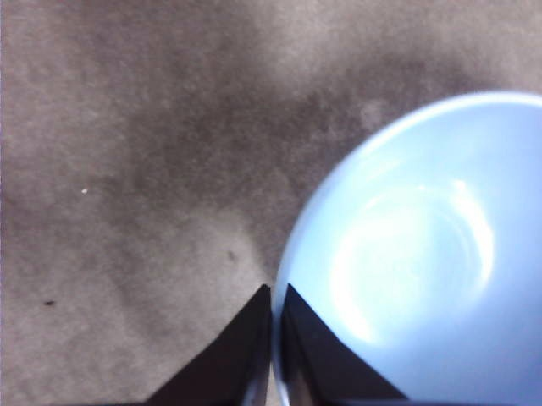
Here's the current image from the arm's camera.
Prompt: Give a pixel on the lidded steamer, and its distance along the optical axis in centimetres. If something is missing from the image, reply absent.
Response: absent

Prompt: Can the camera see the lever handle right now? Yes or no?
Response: No.

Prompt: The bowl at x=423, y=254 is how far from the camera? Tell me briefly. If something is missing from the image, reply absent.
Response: The camera is 15.7 centimetres from the bowl at x=423, y=254.

